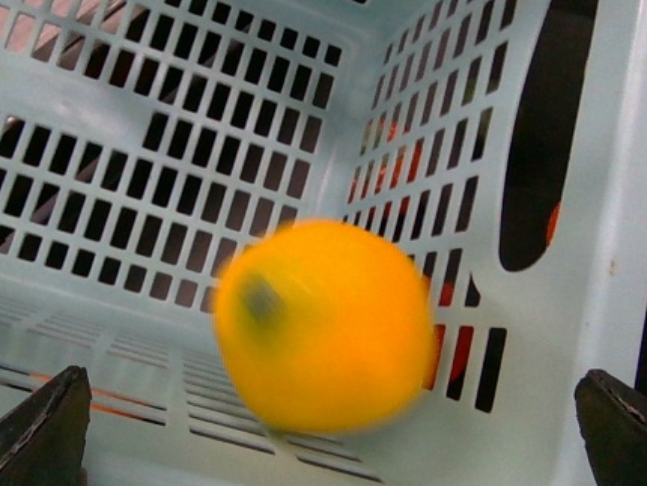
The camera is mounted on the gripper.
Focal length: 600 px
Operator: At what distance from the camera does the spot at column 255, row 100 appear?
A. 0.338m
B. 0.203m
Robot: A. 0.338m
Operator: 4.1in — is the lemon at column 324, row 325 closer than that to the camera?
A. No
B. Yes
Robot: A. No
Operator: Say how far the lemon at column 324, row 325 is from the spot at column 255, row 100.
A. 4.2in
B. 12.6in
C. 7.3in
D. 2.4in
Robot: C. 7.3in
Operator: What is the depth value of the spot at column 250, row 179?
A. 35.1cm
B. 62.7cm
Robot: A. 35.1cm
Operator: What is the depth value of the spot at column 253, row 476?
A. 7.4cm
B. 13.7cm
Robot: B. 13.7cm
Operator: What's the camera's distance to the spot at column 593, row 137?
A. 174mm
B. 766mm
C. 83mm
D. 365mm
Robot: A. 174mm
